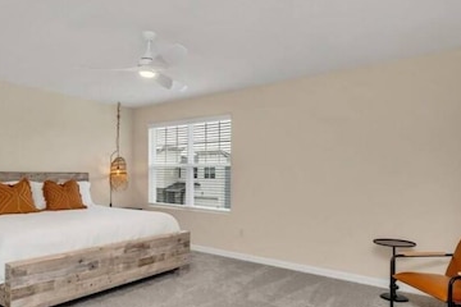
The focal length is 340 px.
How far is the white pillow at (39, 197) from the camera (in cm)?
442.2
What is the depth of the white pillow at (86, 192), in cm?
494.5
